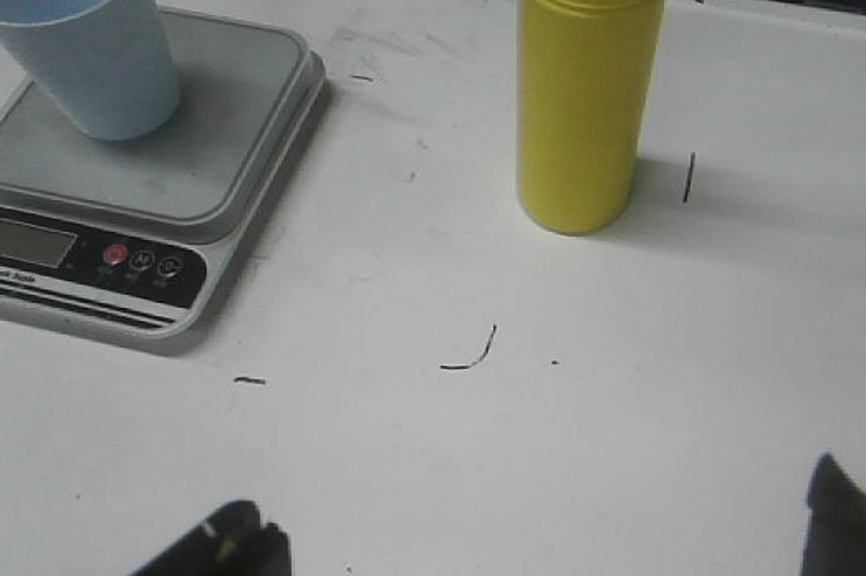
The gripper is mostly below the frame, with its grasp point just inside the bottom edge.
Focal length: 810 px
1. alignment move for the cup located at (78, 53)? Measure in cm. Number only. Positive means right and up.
-20.6, +5.8
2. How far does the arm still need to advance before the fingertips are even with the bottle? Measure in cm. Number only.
25.0
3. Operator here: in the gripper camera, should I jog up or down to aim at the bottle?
up
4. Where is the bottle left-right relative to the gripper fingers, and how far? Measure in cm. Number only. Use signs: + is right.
+2.1
